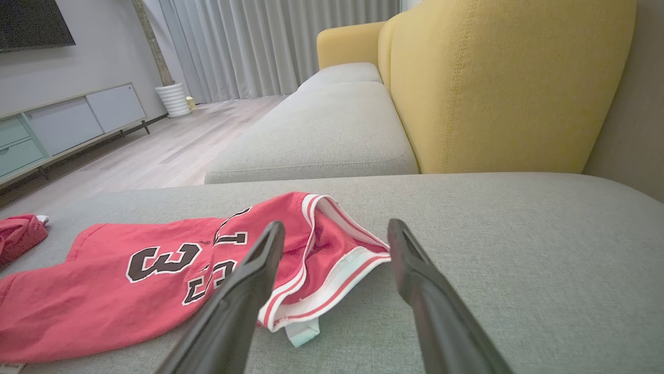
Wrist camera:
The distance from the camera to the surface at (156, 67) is 314.2 cm.
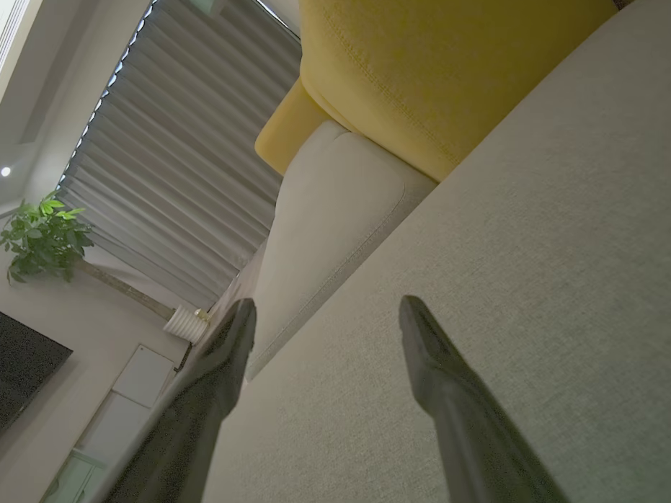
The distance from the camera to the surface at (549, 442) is 16.2 cm.
